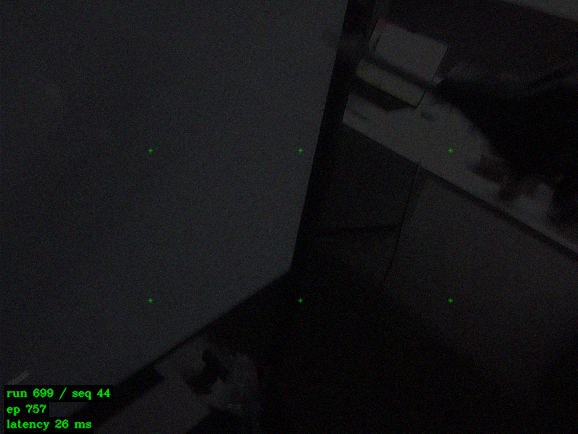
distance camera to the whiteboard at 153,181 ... 444 mm
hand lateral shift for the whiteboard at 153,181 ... left by 149 mm
